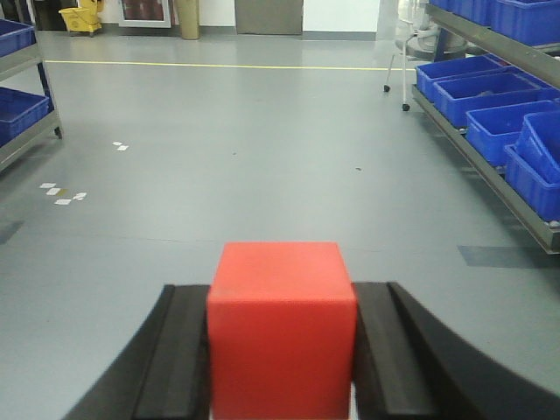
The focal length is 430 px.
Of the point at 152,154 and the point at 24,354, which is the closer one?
the point at 24,354

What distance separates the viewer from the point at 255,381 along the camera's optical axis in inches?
4.03

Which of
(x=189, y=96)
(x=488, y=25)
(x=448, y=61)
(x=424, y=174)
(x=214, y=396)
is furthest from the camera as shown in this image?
(x=189, y=96)

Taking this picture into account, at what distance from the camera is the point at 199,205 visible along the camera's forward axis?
2.031 meters

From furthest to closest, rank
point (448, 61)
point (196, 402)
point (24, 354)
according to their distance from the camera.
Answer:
point (448, 61) > point (24, 354) > point (196, 402)

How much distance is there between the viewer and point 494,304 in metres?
1.479

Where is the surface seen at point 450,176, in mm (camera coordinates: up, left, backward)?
(103, -873, -2254)

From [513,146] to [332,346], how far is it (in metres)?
1.902

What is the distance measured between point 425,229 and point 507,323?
1.732ft

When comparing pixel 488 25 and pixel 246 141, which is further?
pixel 246 141

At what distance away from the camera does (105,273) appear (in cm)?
161.7

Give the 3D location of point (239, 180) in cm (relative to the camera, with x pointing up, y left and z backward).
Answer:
(8.0, 20.6, -223.0)

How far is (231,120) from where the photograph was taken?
9.650 feet

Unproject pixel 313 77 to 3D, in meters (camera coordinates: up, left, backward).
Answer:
(1.028, -0.293, -3.782)

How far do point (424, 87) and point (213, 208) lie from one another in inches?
60.71

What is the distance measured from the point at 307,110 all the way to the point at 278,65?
121.2 cm

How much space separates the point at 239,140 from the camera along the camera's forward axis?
2660 mm

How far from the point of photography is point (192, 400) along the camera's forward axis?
0.078 m

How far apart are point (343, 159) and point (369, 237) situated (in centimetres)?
72.9

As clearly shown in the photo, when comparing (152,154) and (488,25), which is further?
(152,154)

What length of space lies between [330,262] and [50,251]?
186.8 cm

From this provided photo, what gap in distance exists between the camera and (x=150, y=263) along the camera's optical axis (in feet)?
5.455

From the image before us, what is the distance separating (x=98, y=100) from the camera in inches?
129.60
